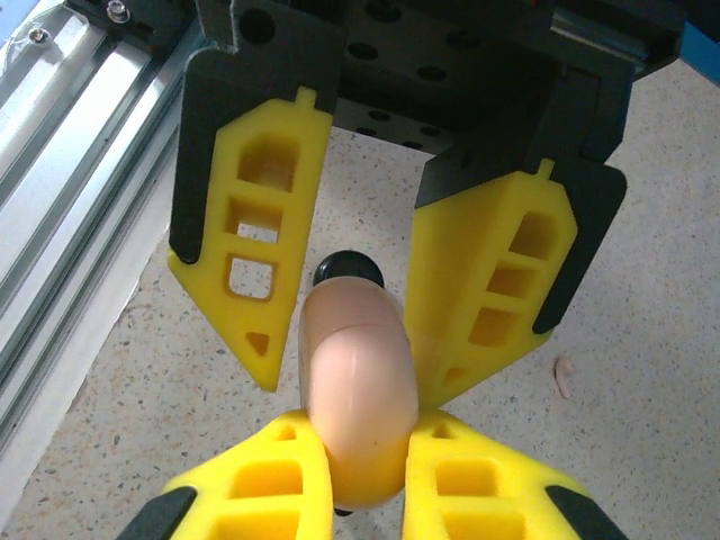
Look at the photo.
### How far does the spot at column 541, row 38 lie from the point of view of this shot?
about 8.2 cm

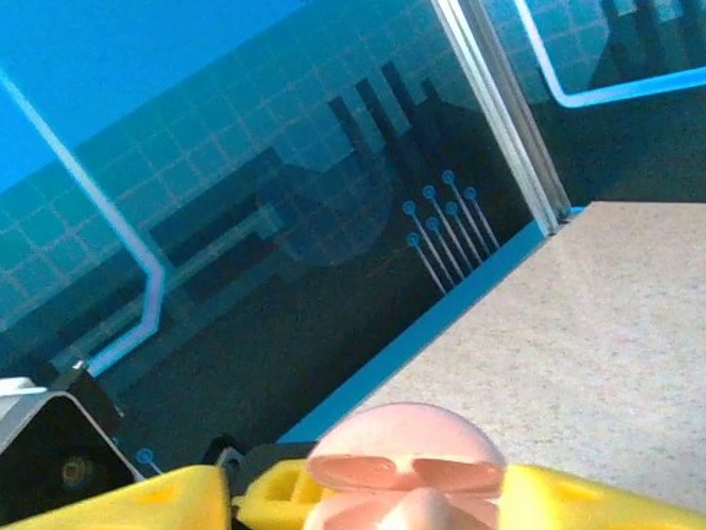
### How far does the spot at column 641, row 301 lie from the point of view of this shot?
about 56.0 cm

